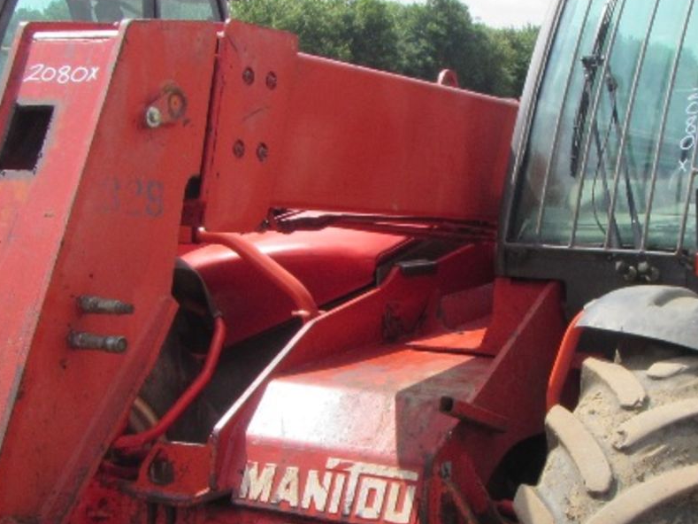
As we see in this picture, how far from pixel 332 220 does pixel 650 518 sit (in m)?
1.81

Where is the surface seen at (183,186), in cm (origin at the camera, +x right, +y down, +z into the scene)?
(-41, -19, 333)

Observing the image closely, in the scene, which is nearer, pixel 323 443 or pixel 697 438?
pixel 697 438

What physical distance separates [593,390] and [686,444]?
31 centimetres

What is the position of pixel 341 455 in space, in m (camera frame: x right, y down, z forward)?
(-0.02, 0.51, 3.39)

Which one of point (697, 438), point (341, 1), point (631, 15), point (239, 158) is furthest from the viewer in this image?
point (341, 1)

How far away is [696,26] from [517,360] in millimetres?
1176

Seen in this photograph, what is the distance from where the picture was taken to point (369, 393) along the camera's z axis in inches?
140

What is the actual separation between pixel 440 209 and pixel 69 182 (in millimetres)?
1261

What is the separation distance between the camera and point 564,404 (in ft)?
11.8

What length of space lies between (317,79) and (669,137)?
1.09 metres

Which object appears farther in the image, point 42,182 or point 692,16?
point 692,16

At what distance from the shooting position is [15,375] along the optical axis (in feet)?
10.3

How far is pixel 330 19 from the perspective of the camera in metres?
32.5

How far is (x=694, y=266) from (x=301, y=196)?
1099mm

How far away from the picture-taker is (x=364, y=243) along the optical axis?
194 inches

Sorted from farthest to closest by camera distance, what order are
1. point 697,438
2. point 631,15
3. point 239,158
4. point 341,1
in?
1. point 341,1
2. point 631,15
3. point 239,158
4. point 697,438

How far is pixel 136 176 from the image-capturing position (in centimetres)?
325

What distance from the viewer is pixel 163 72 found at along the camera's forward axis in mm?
3230

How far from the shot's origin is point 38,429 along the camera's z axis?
3.17 m

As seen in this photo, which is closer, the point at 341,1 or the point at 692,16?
the point at 692,16

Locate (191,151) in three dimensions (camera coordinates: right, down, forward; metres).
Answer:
(-0.39, -0.27, 3.33)

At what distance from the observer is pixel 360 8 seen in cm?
3329
